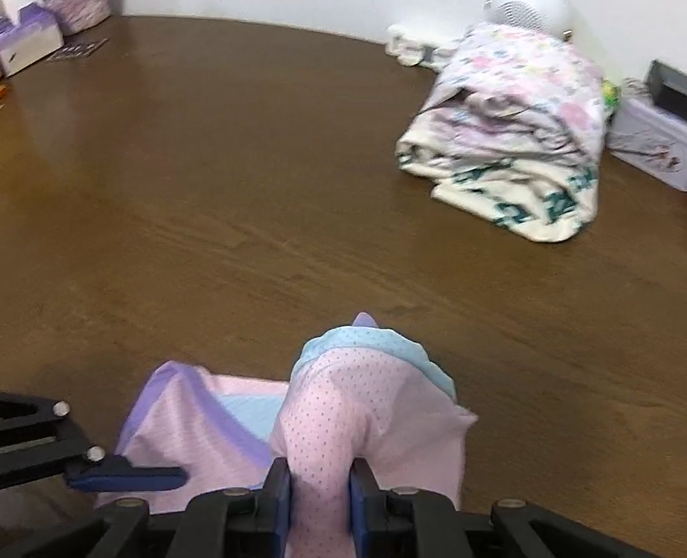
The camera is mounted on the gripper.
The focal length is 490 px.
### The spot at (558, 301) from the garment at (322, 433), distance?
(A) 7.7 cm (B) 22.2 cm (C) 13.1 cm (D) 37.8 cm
B

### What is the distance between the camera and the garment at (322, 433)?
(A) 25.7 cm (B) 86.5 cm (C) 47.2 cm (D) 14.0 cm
D

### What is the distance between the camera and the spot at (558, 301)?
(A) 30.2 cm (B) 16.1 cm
A

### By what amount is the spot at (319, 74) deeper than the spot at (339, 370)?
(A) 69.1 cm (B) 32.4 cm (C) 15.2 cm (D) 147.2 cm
B

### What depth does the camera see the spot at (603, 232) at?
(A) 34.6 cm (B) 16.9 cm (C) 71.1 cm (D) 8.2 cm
A

